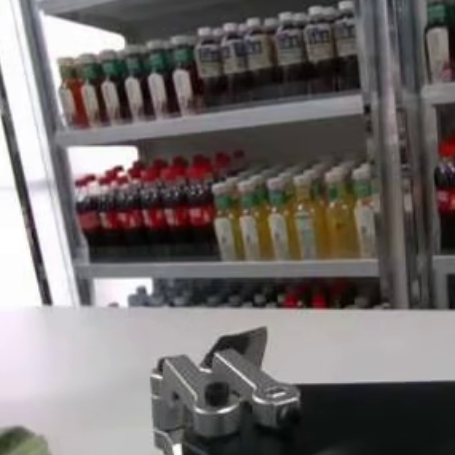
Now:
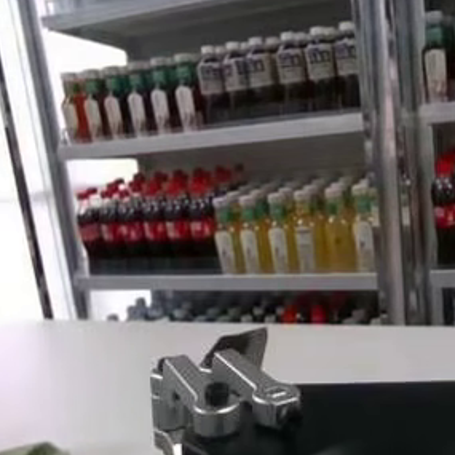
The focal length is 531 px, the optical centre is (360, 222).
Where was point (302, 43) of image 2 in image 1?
[301, 24]
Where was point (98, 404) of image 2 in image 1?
[84, 390]
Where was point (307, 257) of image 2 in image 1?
[308, 244]
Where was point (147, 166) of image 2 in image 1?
[147, 153]
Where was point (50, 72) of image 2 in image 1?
[49, 56]
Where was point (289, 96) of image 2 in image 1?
[288, 78]
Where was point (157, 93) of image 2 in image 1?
[154, 77]
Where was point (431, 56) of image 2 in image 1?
[434, 35]
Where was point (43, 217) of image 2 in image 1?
[42, 205]
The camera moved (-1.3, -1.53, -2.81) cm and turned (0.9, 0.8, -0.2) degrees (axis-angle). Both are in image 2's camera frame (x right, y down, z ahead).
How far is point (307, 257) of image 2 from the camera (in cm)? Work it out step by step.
In image 1: (308, 244)
Lens distortion: small
Corrected for the turn = (308, 244) rotated by (-0.9, -0.8, 0.2) degrees = (300, 252)
Parallax in x = 300 - 307 = -7 px, too small to triangulate
Depth by eye ≈ 125.4 cm
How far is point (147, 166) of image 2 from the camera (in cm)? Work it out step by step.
In image 1: (147, 153)
Lens distortion: small
Corrected for the turn = (147, 153) rotated by (-0.9, -0.8, 0.2) degrees = (139, 160)
Parallax in x = 139 - 147 = -8 px, too small to triangulate
Depth by eye ≈ 172.2 cm
